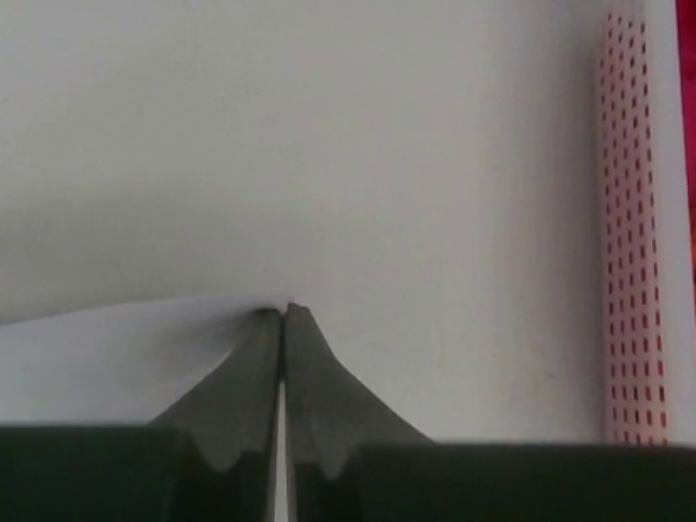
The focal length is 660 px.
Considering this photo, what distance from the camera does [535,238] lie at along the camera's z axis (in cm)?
37.1

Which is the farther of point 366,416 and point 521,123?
point 521,123

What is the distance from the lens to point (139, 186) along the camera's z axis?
0.333 m

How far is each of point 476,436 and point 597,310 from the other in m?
0.097

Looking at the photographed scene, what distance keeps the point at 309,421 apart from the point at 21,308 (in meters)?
0.274

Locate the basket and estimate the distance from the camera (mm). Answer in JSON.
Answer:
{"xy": [637, 256], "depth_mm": 317}

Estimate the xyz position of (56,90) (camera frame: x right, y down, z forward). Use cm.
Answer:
(-15.5, -9.1, 33.4)

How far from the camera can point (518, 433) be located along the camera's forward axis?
348 millimetres

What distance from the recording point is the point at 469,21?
1.278 feet

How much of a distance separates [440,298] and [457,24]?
6.40 inches

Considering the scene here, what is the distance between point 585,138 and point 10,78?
0.320m

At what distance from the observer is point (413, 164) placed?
36.5 centimetres

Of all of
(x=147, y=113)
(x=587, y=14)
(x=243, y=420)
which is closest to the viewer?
(x=243, y=420)

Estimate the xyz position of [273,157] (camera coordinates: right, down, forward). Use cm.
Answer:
(-4.0, -5.6, 35.0)

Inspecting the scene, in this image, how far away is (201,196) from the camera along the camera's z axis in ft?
1.110

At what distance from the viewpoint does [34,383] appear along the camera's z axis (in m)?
0.289

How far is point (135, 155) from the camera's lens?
0.336 meters

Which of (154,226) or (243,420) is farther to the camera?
(154,226)
